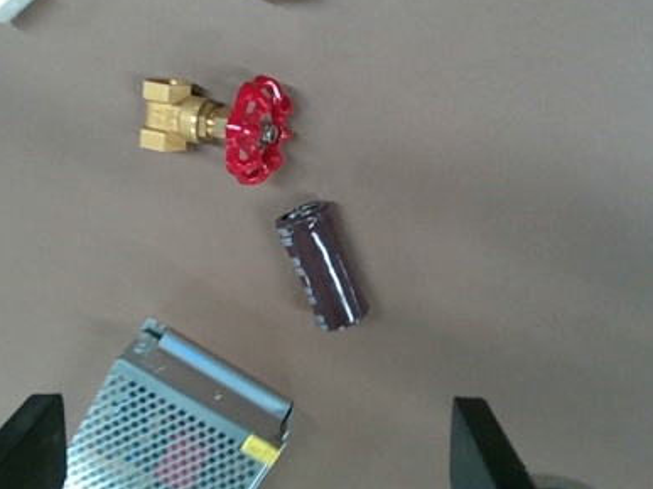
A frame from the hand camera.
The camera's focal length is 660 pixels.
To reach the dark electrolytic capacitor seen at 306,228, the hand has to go right.
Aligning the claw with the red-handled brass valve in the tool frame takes 4.6cm left and 8.1cm up.
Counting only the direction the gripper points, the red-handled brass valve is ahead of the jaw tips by 16.2cm.
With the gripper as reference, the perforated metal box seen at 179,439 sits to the left.
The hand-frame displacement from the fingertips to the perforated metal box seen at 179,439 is 5.4cm left, 9.0cm down and 17.9cm forward.
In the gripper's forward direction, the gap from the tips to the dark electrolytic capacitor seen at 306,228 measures 16.4cm.
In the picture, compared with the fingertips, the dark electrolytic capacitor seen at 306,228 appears higher.
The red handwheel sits 16.3cm from the gripper's fingertips.
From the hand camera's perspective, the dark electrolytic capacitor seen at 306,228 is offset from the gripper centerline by 2.7cm up.
